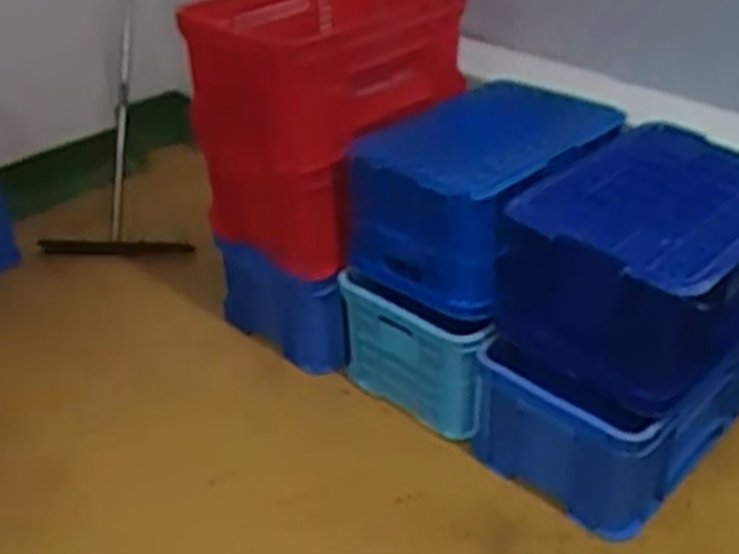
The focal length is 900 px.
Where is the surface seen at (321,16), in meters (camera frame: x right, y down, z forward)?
(-0.108, -0.586, 2.034)

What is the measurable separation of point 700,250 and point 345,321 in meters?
0.809

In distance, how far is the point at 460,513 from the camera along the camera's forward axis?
5.597ft

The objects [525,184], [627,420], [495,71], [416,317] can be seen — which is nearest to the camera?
[627,420]

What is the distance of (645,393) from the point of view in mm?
1445

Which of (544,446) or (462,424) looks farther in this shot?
(462,424)

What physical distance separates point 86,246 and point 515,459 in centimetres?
164.0

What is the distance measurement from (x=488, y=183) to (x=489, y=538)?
64.8 centimetres

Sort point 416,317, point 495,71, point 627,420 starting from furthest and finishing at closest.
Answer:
point 495,71 > point 416,317 > point 627,420

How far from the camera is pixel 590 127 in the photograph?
5.843 ft

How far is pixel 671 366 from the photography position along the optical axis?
1419 millimetres

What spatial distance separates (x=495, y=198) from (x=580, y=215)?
0.148 metres

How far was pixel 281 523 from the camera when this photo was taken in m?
1.767

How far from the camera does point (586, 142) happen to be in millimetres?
1732

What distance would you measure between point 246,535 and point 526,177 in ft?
2.896

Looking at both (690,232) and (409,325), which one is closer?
(690,232)

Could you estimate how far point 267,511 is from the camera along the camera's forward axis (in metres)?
1.803

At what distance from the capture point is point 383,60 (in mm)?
1912

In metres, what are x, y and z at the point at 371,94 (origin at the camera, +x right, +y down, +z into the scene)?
(0.005, -0.404, 1.997)

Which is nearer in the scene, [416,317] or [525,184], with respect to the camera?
[525,184]

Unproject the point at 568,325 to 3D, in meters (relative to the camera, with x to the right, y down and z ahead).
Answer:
(0.337, 0.082, 1.510)

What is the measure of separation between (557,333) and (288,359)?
0.808 metres

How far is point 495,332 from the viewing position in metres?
1.678
